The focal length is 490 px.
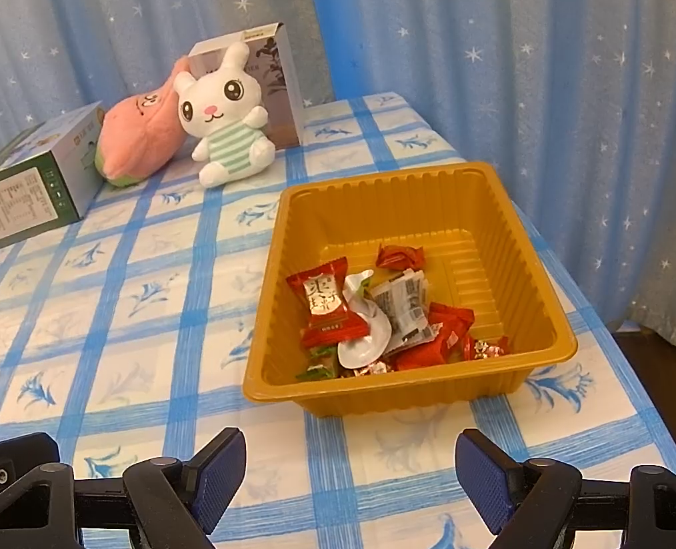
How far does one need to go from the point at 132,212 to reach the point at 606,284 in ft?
3.543

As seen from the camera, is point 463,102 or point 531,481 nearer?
point 531,481

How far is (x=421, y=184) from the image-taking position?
19.75 inches

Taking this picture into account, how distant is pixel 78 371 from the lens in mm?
452

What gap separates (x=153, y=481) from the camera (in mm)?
81

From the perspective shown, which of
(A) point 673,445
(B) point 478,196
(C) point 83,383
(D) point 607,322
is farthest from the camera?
(D) point 607,322

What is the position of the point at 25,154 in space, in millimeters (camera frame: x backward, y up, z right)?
(-679, 204, -502)

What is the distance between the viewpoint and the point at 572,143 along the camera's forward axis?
0.910m

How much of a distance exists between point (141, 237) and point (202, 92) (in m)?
0.215

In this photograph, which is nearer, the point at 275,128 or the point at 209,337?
the point at 209,337

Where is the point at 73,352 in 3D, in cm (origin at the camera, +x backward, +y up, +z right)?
(-47.5, -7.8, -28.1)

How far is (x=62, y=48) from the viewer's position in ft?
2.932

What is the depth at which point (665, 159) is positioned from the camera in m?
0.897

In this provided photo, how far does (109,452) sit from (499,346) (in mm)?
328

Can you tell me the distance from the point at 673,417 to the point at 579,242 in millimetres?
546

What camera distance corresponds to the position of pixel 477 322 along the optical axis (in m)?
0.410

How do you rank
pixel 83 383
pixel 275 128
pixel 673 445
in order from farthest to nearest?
pixel 275 128 → pixel 83 383 → pixel 673 445

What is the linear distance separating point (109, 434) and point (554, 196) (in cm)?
93.3

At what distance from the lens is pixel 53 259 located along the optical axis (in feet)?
2.089

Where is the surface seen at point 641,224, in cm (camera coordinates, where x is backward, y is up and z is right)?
(-101.5, 13.0, 70.3)

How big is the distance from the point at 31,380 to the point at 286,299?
11.92 inches

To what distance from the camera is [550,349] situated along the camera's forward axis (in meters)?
0.294

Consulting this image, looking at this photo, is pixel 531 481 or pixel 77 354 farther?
pixel 77 354
